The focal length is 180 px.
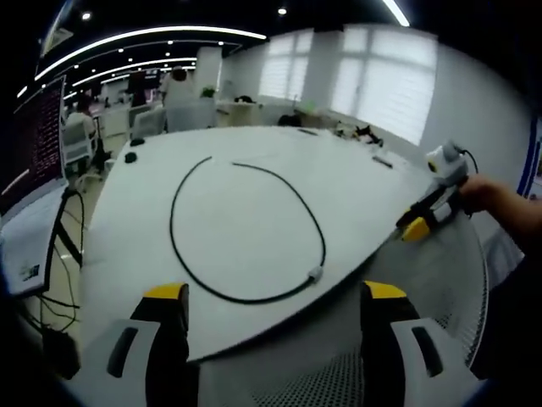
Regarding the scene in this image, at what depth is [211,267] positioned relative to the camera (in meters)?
0.297

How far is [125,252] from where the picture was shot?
269 millimetres

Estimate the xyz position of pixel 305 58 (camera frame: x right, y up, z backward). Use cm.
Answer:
(61.2, 282.1, -255.2)

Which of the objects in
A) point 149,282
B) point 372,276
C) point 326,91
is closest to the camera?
point 149,282

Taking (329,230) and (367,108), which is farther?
(367,108)

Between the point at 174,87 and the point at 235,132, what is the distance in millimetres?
2008

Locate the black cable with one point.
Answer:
[322,237]

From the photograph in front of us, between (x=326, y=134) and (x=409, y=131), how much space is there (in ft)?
4.184

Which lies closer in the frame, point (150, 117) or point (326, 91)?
point (150, 117)

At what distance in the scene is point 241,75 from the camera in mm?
4180

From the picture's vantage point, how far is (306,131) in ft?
4.762

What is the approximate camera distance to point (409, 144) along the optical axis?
1687 millimetres

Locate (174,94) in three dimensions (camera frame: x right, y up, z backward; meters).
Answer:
(-1.497, 1.667, -2.022)

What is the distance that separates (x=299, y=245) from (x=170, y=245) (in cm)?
27.0

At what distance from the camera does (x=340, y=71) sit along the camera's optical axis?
84.60 inches

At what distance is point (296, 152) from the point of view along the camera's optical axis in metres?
0.882

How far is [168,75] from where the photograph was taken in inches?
72.84

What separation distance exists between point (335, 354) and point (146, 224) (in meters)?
0.458
